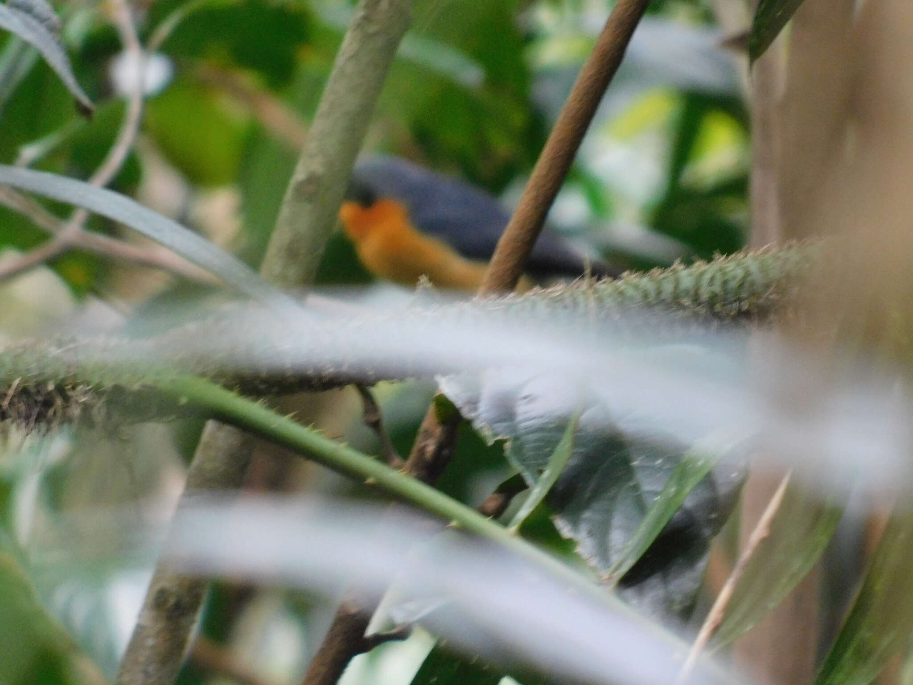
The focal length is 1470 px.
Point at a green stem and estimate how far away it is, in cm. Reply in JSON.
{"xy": [390, 482], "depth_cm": 59.3}
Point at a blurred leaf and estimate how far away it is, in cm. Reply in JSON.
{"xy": [606, 480], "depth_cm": 61.0}
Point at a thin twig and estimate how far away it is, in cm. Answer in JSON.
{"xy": [378, 427], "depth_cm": 63.9}
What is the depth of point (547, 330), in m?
0.61
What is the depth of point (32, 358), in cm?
60.9
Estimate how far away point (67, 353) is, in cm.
61.2
